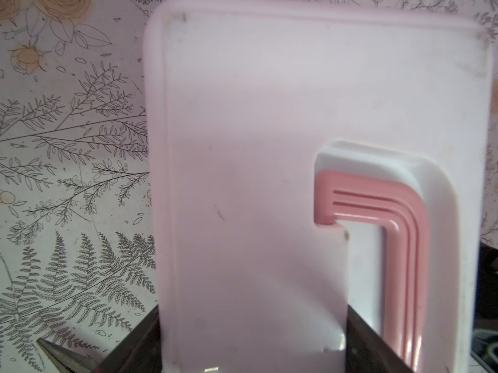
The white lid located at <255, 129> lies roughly 8 cm from the fingertips.
